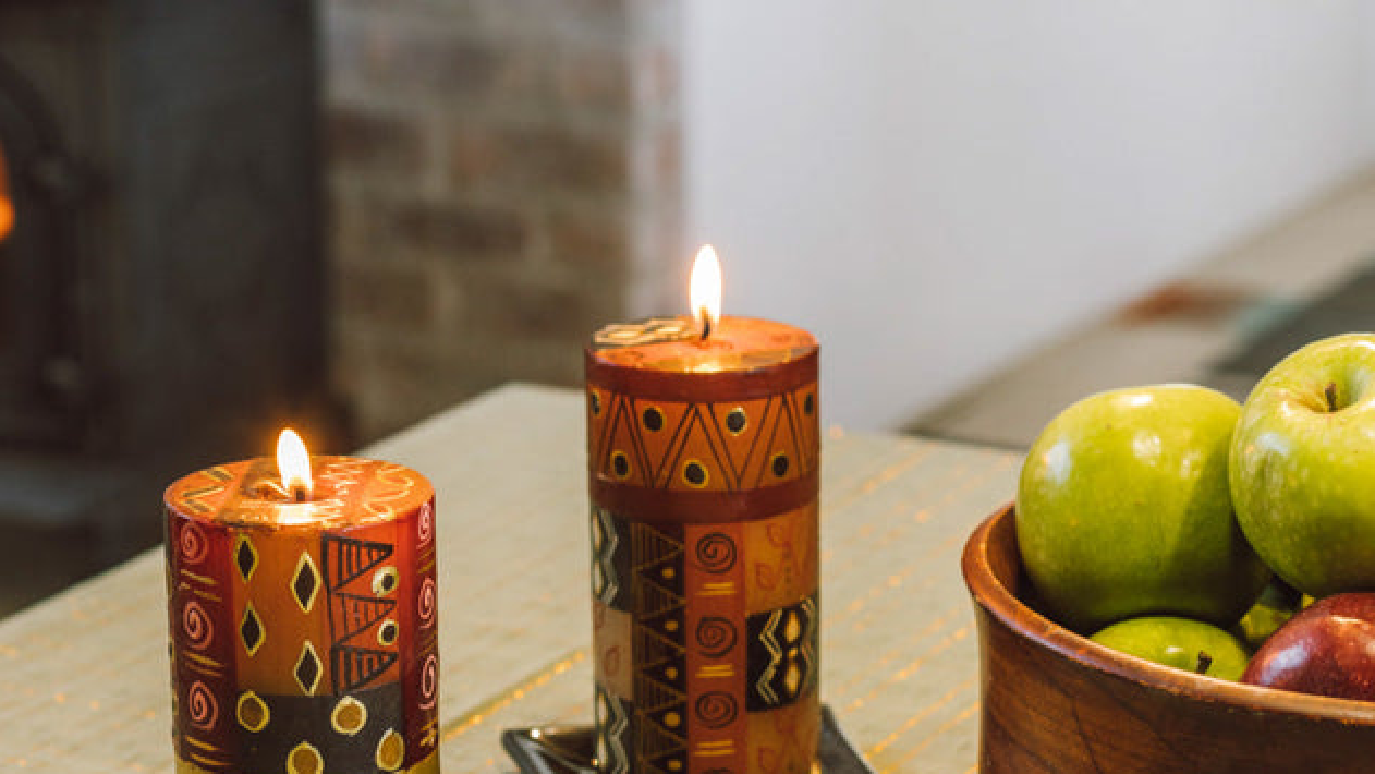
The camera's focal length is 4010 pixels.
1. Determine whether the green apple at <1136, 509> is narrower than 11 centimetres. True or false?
true
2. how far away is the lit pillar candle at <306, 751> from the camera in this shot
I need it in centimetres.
Close to 105 centimetres.
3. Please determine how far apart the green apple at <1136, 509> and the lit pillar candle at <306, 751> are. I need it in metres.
About 0.24 metres, straight-line.
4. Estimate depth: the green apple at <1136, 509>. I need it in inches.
Its depth is about 44 inches.
